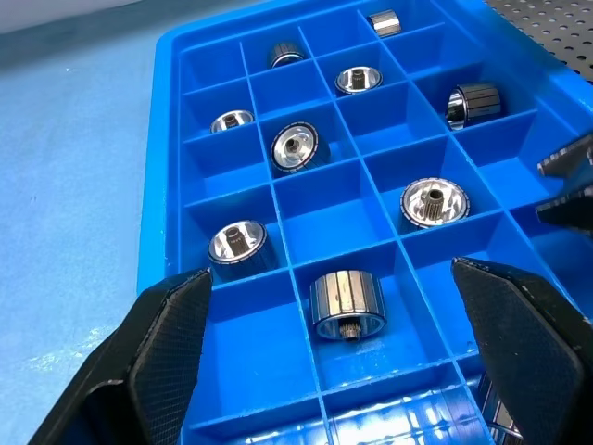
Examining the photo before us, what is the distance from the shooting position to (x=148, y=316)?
0.234ft

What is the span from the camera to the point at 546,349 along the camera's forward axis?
0.218ft

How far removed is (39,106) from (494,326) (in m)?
0.508

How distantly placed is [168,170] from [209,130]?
0.099 meters

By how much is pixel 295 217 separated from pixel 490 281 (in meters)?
0.165

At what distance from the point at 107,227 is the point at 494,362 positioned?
29.4 cm

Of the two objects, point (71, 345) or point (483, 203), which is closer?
point (483, 203)

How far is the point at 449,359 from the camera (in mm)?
147

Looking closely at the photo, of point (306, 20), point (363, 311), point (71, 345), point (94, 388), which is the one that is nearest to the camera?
point (94, 388)

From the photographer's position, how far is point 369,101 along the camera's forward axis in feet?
0.832

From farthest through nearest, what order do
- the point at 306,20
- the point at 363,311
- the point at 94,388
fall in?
1. the point at 306,20
2. the point at 363,311
3. the point at 94,388

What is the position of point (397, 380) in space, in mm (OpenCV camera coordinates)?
(42, 65, 151)

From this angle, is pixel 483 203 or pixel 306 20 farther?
pixel 306 20

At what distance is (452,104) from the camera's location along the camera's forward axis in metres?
0.242

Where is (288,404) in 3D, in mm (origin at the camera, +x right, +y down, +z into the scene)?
(-3, 74, 148)

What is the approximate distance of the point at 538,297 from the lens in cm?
7.2

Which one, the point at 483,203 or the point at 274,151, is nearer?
the point at 483,203

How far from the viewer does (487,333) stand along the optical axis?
8.8cm

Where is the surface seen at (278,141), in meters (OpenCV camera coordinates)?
(-0.012, -0.057, 0.248)

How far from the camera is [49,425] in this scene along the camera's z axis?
56 millimetres

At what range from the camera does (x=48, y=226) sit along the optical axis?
1.015 feet

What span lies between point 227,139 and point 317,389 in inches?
6.93

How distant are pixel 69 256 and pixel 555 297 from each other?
0.316 meters
